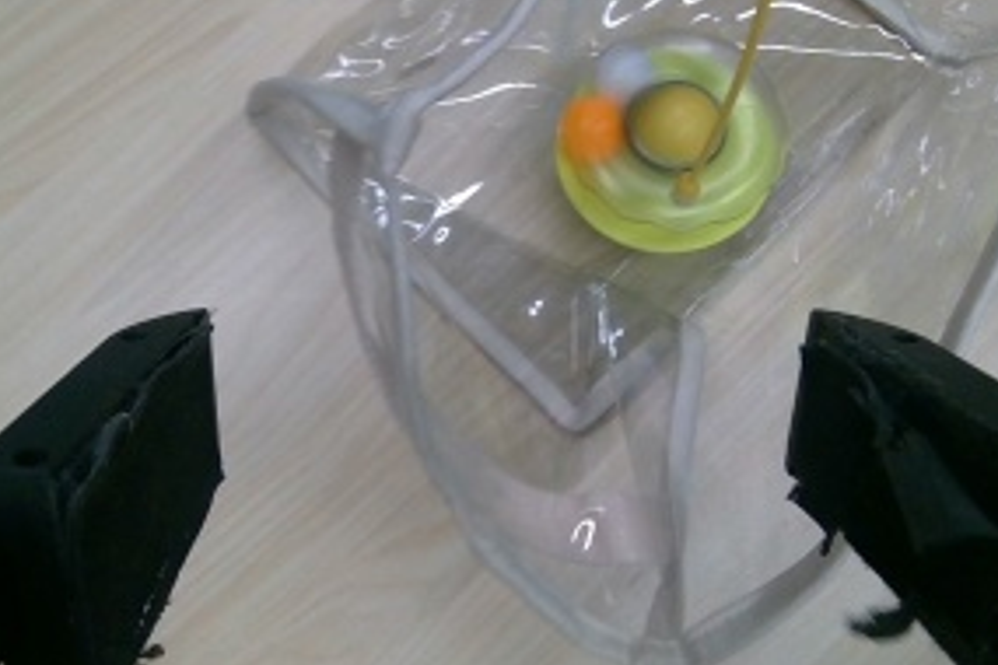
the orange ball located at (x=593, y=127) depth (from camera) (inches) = 11.9
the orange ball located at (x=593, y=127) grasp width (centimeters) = 2.5
